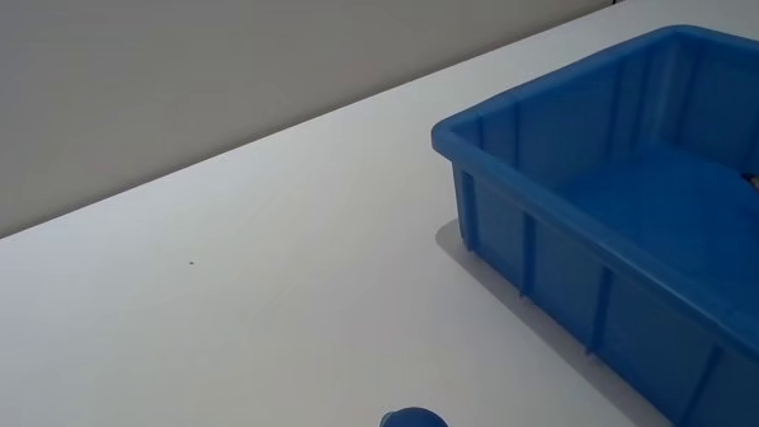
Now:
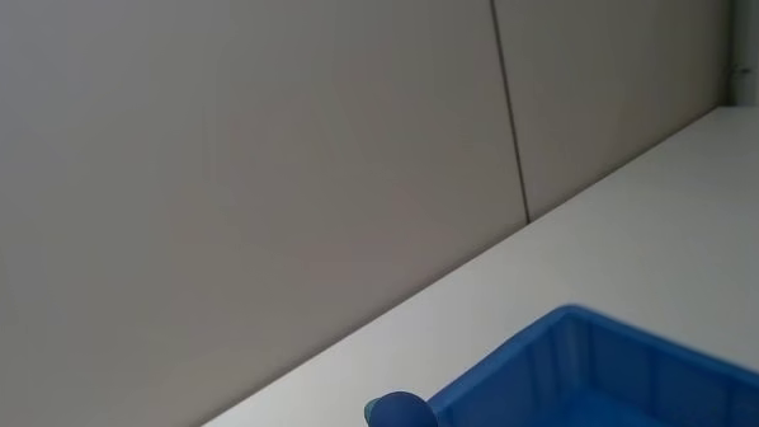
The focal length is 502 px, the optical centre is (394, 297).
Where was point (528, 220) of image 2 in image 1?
[615, 1]
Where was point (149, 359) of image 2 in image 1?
[161, 53]
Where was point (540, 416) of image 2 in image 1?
[607, 164]
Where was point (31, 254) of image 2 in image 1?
out of view
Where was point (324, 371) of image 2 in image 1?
[357, 117]
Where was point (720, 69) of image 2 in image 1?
out of view
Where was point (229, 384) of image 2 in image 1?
[249, 114]
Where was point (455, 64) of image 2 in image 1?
out of view
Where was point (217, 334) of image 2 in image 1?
[242, 45]
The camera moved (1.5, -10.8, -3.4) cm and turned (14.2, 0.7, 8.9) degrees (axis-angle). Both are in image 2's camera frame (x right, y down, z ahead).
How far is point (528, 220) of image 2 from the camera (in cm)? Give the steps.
Same point in image 1: (615, 1)
Lens distortion: small
Corrected for the turn = (615, 1) rotated by (-14.2, -0.7, -8.9) degrees = (550, 125)
Disparity in y = 125 − 220 = -95 px
Pixels from centre = 125 − 297 = -172 px
Depth = (focal length × move down − pixels from centre × move ahead) / disparity = (502 × (-10.8) − (-172) × (-3.4)) / (-95) = (-5421.6 − 584.8) / (-95) = -6006.4 / (-95) = 63.2 cm
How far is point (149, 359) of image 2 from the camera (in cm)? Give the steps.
Same point in image 1: (161, 53)
Lens distortion: small
Corrected for the turn = (161, 53) rotated by (-14.2, -0.7, -8.9) degrees = (148, 227)
Disparity in y = 227 − 359 = -132 px
Pixels from centre = 227 − 297 = -70 px
Depth = (focal length × move down − pixels from centre × move ahead) / disparity = (502 × (-10.8) − (-70) × (-3.4)) / (-132) = (-5421.6 − 238) / (-132) = -5659.6 / (-132) = 42.9 cm
